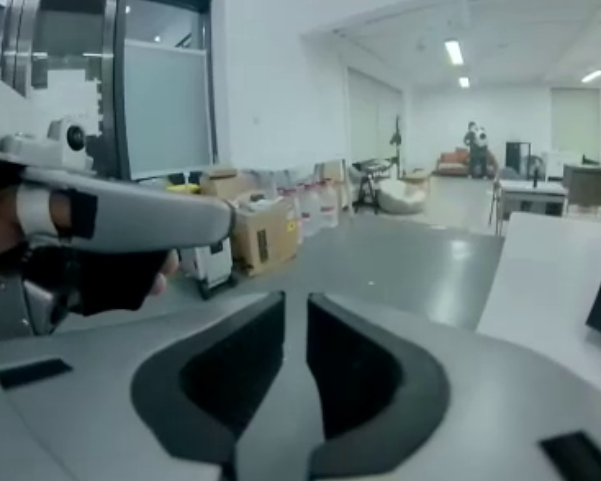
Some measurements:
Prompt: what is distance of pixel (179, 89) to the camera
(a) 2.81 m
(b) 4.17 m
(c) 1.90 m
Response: (c) 1.90 m

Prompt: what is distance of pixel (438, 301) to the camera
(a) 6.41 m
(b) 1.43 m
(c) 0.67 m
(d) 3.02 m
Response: (b) 1.43 m

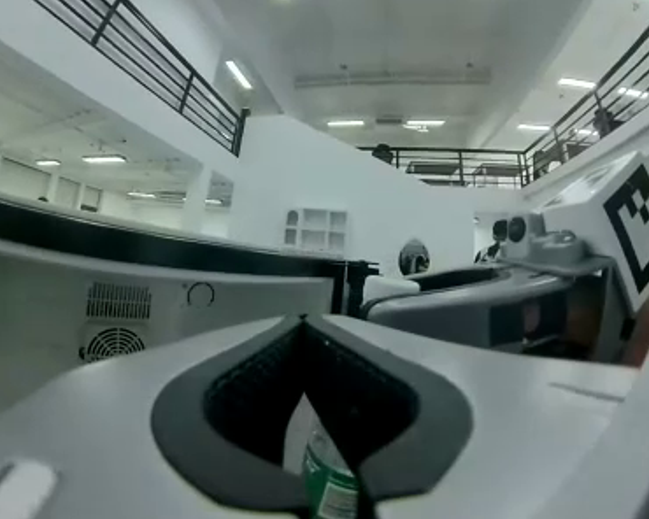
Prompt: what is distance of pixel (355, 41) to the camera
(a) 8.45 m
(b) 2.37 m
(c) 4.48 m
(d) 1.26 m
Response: (c) 4.48 m

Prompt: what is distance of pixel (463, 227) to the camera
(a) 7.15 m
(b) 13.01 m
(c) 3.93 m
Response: (c) 3.93 m

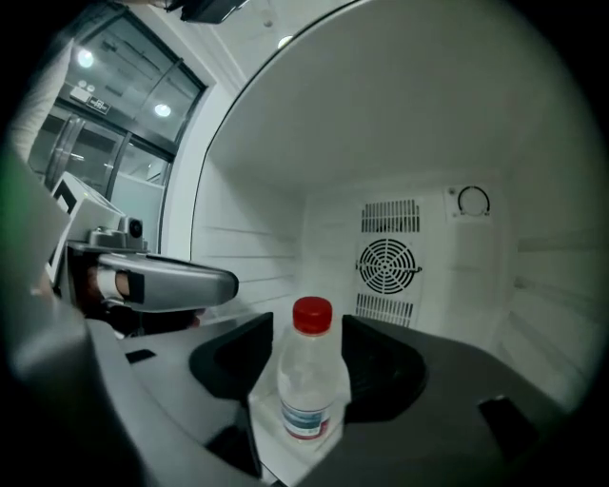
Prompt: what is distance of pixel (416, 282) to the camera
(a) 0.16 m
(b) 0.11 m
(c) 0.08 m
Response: (a) 0.16 m

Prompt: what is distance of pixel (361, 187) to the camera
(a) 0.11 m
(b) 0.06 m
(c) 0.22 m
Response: (c) 0.22 m

